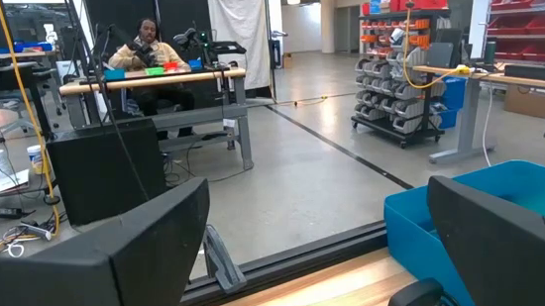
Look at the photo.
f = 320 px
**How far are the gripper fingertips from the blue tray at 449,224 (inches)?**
1.6 inches.

